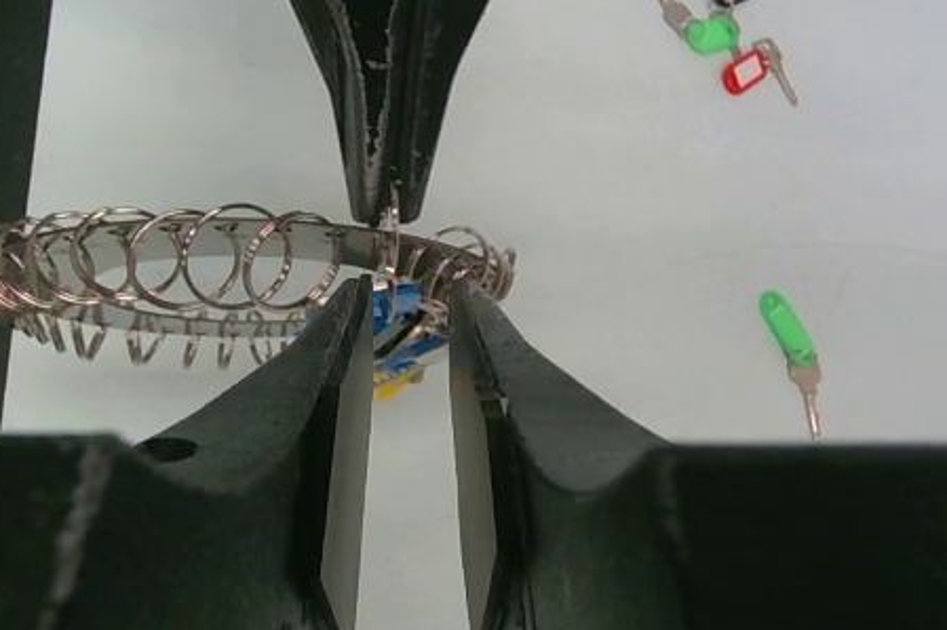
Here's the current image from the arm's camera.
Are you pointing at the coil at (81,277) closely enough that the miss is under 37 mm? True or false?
False

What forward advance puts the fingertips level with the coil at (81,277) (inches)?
0.9 in.

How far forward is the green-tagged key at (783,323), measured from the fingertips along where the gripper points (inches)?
6.9 in more.

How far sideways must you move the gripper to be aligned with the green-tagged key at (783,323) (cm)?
About 22.2 cm right, I think.

